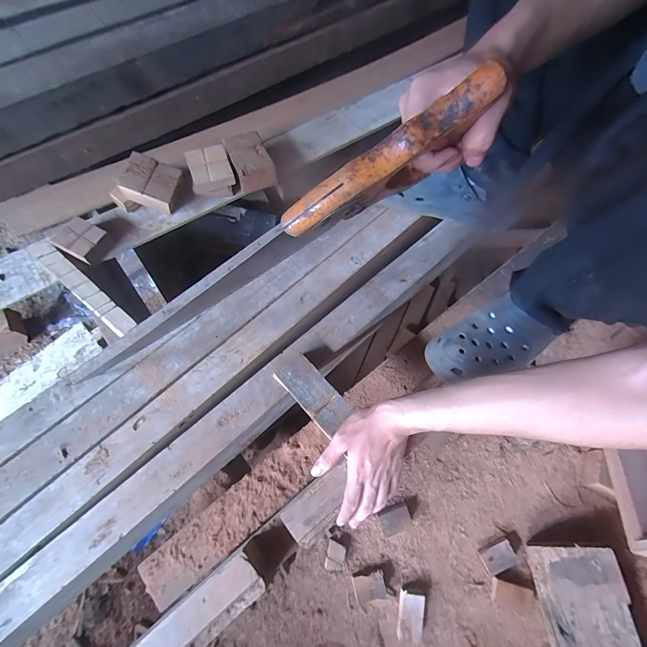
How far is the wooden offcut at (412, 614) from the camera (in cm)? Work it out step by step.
Edge pixels: (416, 594), (412, 646)
True span ≈ 11.1 cm
Span in the image = sqrt((416 - 412)^2 + (646 - 594)^2) = 52 px
Focal length ≈ 330 px
Depth = focal length * true span / span in the image = 330 * 11.1 / 52 = 70.4 cm
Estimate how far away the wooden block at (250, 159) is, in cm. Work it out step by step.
Edge pixels: (241, 134), (261, 190)
True span ≈ 13.5 cm
Span in the image = sqrt((261 - 241)^2 + (190 - 134)^2) = 59 px
Depth = focal length * true span / span in the image = 330 * 13.5 / 59 = 75.5 cm
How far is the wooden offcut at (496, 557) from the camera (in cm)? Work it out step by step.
Edge pixels: (483, 565), (513, 549)
True span ≈ 7.5 cm
Span in the image = sqrt((513 - 483)^2 + (565 - 549)^2) = 34 px
Depth = focal length * true span / span in the image = 330 * 7.5 / 34 = 72.8 cm
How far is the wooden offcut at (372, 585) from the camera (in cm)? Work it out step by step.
Edge pixels: (354, 592), (385, 584)
True span ≈ 6.8 cm
Span in the image = sqrt((385 - 354)^2 + (592 - 584)^2) = 32 px
Depth = focal length * true span / span in the image = 330 * 6.8 / 32 = 70.1 cm
